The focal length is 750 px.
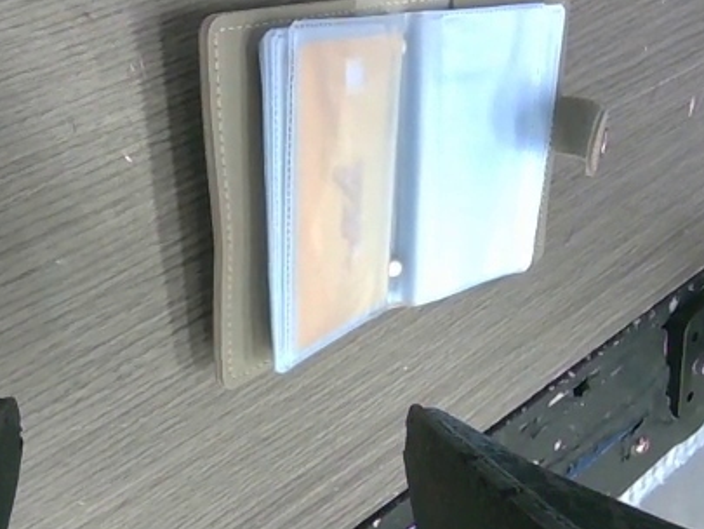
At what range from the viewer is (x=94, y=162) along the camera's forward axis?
18.7 cm

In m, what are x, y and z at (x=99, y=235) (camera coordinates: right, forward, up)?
(-0.067, 0.193, 0.008)

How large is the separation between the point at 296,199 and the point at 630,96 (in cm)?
19.6

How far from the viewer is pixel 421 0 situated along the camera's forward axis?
0.815 feet

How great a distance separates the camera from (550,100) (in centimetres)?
28.6

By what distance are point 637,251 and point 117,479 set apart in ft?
0.901

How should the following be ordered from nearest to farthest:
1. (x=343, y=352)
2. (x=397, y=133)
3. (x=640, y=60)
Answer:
(x=397, y=133), (x=343, y=352), (x=640, y=60)

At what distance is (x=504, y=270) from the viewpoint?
300 millimetres

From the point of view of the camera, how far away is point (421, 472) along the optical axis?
0.447 ft

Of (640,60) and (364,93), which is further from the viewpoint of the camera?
(640,60)

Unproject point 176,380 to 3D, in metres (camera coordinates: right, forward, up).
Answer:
(-0.054, 0.222, -0.035)

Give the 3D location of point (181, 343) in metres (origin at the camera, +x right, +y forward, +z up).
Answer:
(-0.051, 0.220, -0.024)

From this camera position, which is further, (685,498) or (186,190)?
(685,498)

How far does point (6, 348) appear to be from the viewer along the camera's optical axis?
0.599ft

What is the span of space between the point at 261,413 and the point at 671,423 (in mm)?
301

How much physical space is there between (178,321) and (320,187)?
0.057 metres

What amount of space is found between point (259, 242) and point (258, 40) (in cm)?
5.4

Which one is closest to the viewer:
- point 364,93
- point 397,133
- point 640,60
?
point 364,93

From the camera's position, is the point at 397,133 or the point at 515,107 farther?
the point at 515,107

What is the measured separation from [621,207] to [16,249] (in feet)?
0.908

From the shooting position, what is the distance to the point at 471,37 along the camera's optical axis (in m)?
0.253

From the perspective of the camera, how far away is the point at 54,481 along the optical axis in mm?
202

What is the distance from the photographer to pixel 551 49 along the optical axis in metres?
0.278
